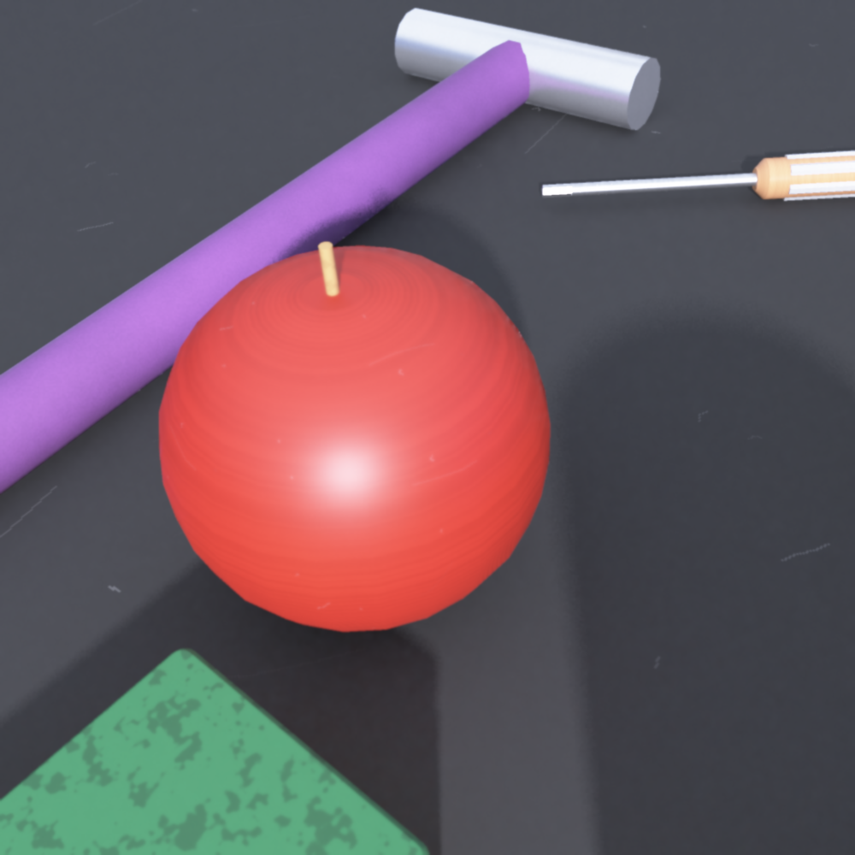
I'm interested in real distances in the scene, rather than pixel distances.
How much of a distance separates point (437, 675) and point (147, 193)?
9.45 inches

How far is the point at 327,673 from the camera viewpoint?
21.2 cm

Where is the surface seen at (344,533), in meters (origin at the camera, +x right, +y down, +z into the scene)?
(-0.015, 0.019, 0.173)

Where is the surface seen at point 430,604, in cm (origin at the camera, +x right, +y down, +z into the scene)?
(0.1, 3.5, 19.1)

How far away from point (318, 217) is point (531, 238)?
72 mm

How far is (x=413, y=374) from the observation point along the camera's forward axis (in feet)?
0.571

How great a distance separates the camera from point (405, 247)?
33.1 centimetres

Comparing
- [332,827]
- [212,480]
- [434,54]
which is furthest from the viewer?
[434,54]

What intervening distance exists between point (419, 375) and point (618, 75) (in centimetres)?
23.6

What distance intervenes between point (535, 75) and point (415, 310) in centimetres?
23.5

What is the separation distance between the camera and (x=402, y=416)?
0.171 m

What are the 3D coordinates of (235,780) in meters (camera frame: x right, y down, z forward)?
(-0.031, 0.057, 0.159)

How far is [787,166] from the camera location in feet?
1.070

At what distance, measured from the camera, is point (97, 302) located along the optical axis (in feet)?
1.051

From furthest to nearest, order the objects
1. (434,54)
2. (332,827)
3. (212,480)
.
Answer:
(434,54)
(212,480)
(332,827)

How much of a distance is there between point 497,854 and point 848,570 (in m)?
0.104

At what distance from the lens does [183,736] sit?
16.5 centimetres

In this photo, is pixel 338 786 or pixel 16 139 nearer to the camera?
pixel 338 786

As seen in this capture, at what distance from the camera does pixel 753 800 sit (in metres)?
0.185

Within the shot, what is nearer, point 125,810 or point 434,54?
point 125,810

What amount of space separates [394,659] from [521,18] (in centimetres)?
35.8

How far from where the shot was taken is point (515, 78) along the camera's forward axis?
0.376 meters

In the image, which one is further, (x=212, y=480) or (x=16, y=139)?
(x=16, y=139)
